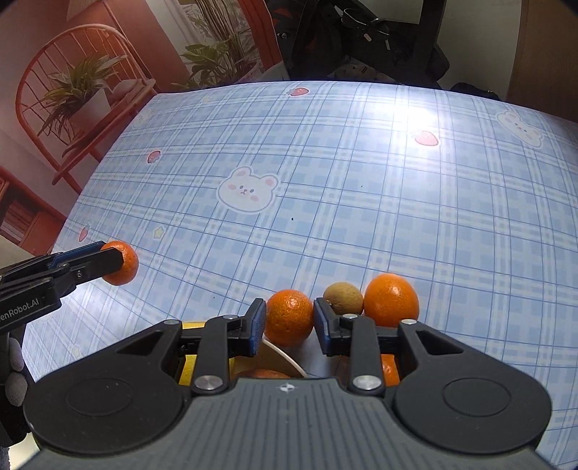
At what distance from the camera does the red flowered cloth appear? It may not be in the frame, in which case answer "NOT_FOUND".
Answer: NOT_FOUND
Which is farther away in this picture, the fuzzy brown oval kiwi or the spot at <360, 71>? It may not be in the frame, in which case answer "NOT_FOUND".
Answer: The spot at <360, 71>
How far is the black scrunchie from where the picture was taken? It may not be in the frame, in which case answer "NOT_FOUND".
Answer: NOT_FOUND
